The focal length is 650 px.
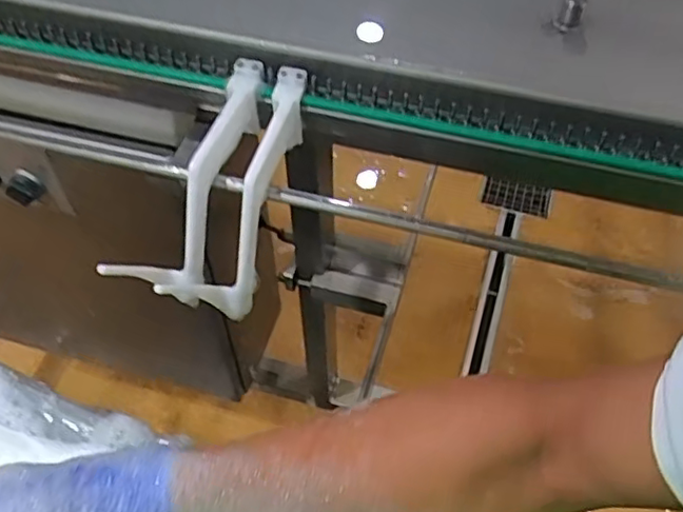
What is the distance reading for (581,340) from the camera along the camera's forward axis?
1.660 m

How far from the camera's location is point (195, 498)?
30.2cm

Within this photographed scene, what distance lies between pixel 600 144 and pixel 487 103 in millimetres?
92

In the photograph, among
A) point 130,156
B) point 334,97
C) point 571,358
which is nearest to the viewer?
point 334,97

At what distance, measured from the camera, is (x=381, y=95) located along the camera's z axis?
0.534 m

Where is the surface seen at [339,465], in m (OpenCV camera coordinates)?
(-0.001, 0.104, 0.324)

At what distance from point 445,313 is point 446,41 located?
103.4 cm

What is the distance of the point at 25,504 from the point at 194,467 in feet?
0.233

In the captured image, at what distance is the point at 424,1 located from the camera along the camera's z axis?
2.414 feet

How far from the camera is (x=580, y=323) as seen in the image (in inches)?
65.56

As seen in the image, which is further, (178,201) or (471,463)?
(178,201)

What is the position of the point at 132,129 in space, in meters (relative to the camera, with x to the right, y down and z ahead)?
(-0.222, -0.135, 0.692)

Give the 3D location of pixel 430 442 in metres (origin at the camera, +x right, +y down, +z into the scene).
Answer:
(0.046, 0.097, 0.337)

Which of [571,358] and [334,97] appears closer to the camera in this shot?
[334,97]

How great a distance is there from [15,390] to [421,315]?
4.403 feet

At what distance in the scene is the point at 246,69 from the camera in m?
0.542

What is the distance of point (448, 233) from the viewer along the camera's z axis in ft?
1.592

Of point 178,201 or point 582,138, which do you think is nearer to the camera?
point 582,138

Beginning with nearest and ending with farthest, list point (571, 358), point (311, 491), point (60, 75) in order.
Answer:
point (311, 491)
point (60, 75)
point (571, 358)

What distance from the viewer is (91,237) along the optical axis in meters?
0.848

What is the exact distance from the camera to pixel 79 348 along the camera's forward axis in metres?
1.204

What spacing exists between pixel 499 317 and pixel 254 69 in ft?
4.280

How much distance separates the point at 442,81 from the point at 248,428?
1248 mm
